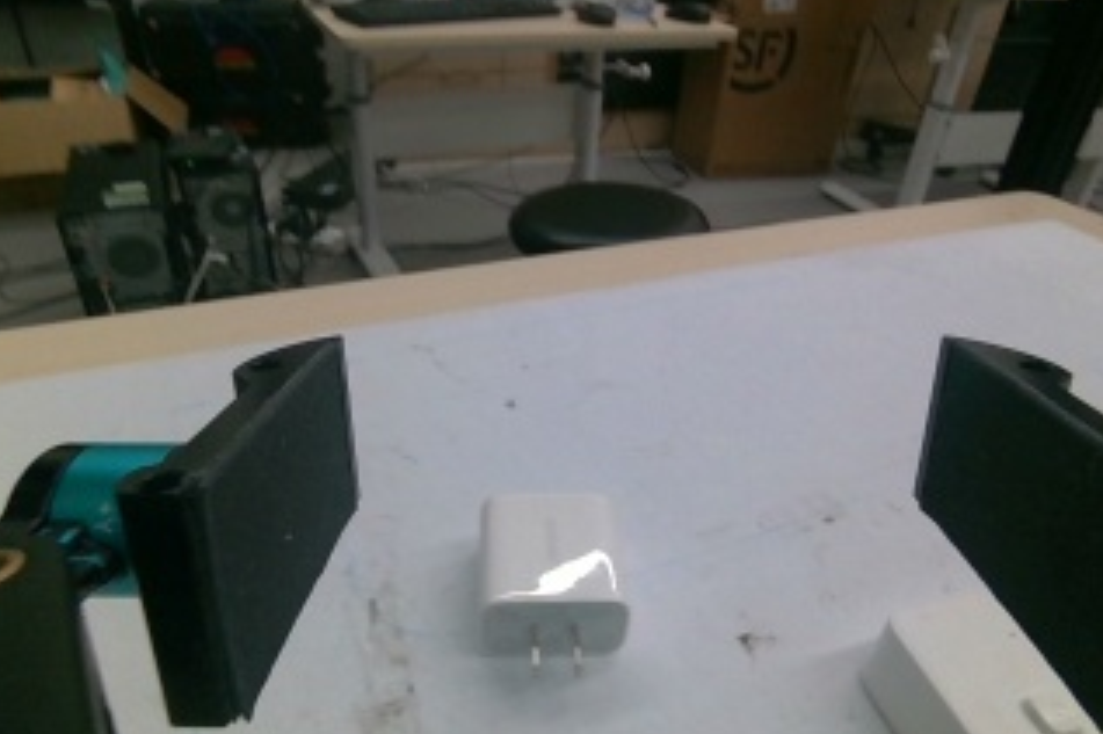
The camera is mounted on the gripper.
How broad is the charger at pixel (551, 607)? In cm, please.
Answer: 4.4 centimeters
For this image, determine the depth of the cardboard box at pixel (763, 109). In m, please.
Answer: 2.550 meters
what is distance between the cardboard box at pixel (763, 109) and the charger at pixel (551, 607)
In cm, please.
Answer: 259.5 centimeters
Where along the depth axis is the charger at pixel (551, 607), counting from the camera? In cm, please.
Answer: 23.1 centimeters
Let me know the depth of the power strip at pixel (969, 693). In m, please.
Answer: 0.210 meters
